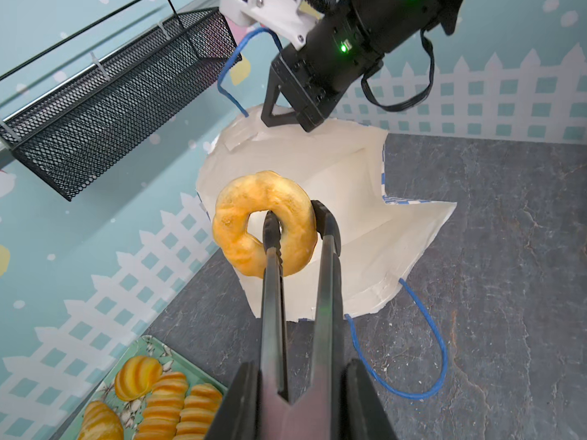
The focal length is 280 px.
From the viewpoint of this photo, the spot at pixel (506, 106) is 591 mm away.
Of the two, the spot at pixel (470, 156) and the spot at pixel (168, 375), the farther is the spot at pixel (470, 156).
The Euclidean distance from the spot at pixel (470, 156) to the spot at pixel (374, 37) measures 508 mm.
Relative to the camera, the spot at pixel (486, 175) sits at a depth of 550 mm.
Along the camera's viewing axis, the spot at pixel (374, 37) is 213 mm out.
